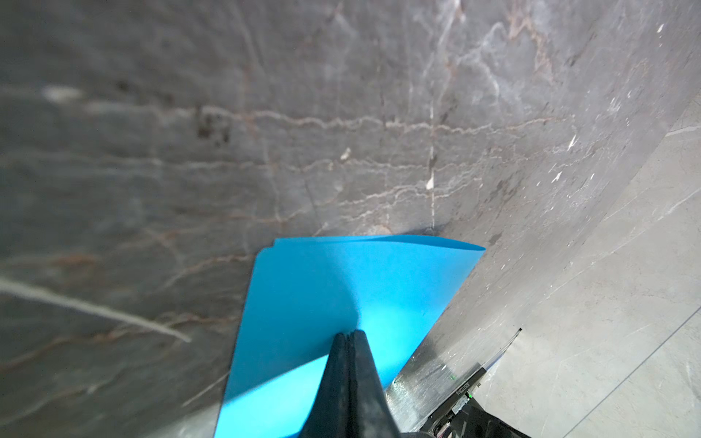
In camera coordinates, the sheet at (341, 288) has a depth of 7.8 centimeters.
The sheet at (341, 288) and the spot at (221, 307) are 3.5 centimeters apart.
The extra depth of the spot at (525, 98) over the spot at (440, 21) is 3.7 centimeters.
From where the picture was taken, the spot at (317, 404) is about 6.5 centimeters away.
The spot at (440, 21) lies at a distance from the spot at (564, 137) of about 12.9 centimeters.
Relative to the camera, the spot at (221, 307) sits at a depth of 5.6 centimeters.
